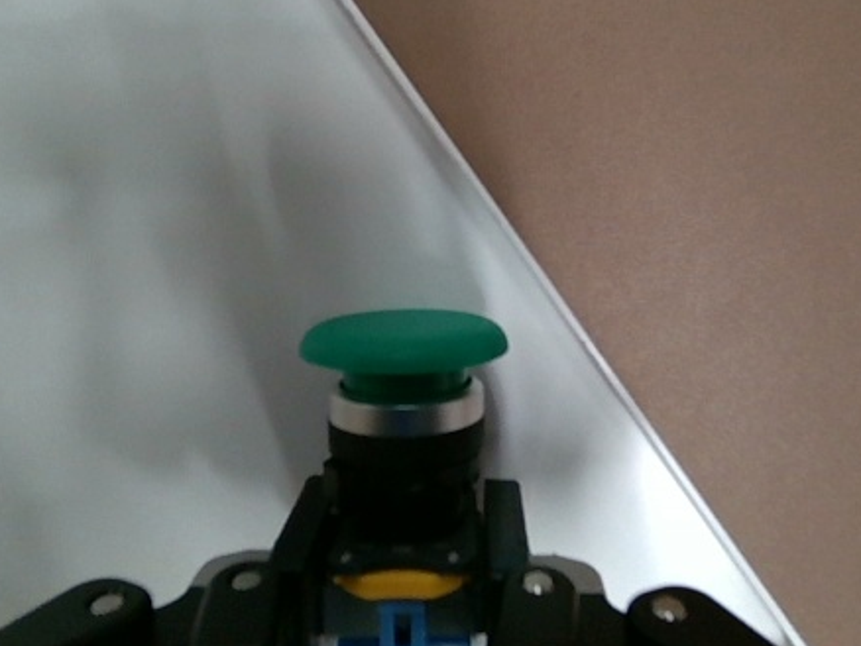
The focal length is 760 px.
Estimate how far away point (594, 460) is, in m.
0.17
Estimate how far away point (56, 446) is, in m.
0.17
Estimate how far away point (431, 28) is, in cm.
23.4
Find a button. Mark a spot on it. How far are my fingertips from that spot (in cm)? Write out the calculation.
Where the fingertips would meet: at (416, 527), depth ≈ 16.4 cm
Button: at (401, 346), depth ≈ 13.2 cm
Ahead = object depth − fingertip depth = 13.2 − 16.4 = -3.2 cm
Right of the fingertips ≈ 0.0 cm
Down from the fingertips ≈ -4.3 cm
Total distance = √(ahead² + right² + down²) = √((-3.2)² + 0.0² + (-4.3)²) = 5.4 cm
